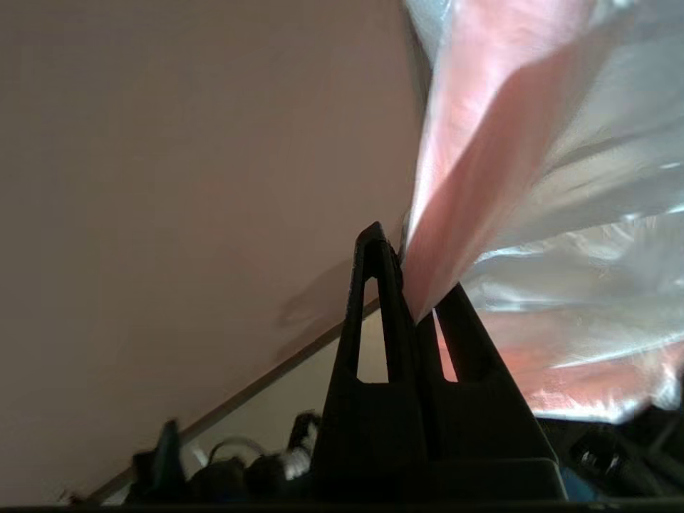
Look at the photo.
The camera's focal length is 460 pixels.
the point at column 159, row 258 depth from viewpoint: 58.5 cm.
the point at column 100, row 336 depth (from camera): 58.5 cm.
camera-nearest of the point at column 306, row 83 and the point at column 26, row 172: The point at column 26, row 172.
camera depth of the point at column 66, row 429: 61.1 cm.
straight-line distance the point at column 66, row 429 to the point at column 100, row 336: 14.1 cm.
measured distance the point at column 99, row 464 to the point at column 151, row 350: 18.5 cm.
